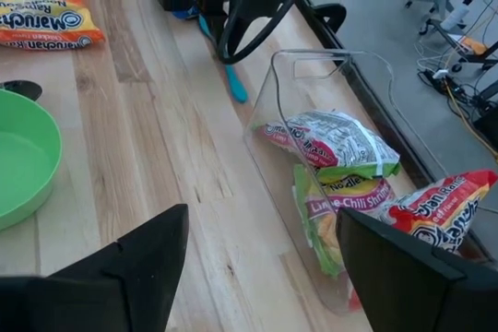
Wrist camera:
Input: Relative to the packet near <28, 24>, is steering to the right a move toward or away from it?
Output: away from
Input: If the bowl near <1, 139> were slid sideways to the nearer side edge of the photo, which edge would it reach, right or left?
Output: left
